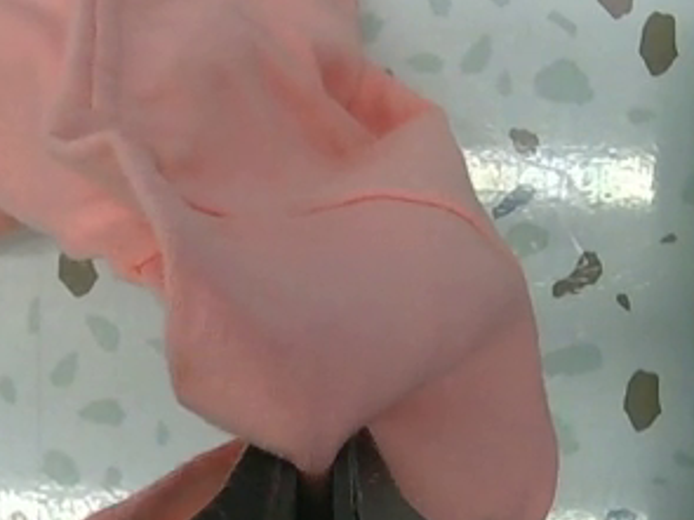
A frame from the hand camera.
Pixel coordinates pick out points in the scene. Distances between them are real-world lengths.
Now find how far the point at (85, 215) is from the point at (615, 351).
179 millimeters
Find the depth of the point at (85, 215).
273 millimeters
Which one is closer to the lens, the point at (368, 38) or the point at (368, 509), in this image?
the point at (368, 509)
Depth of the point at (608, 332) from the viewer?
316 millimeters
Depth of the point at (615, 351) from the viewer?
316 millimeters
